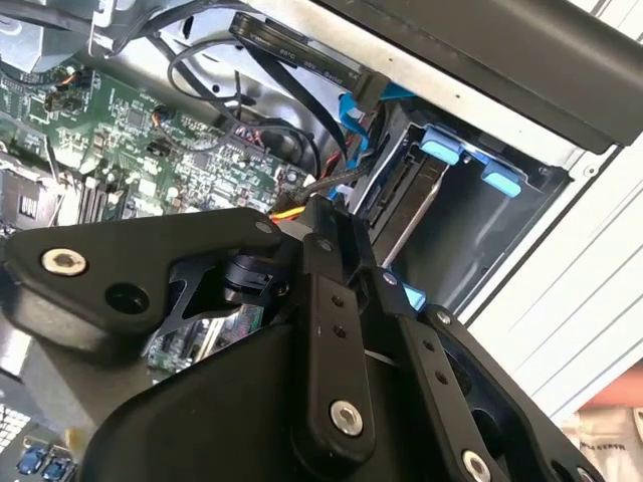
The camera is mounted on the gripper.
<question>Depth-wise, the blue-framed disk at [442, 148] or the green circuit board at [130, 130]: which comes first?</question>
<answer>The blue-framed disk</answer>
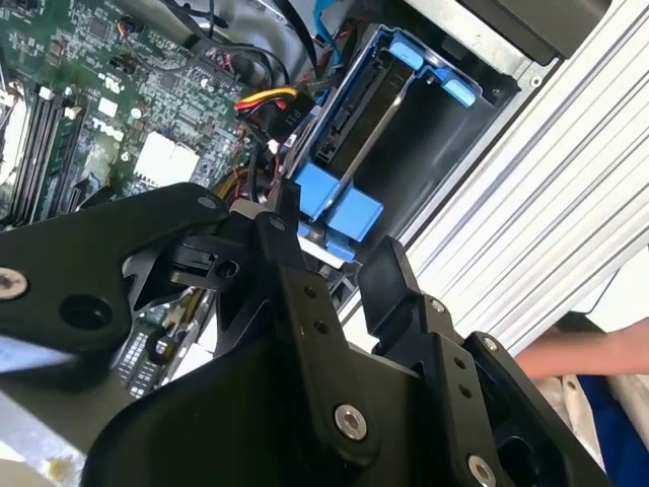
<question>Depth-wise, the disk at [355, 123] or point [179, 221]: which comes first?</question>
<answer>Point [179, 221]</answer>
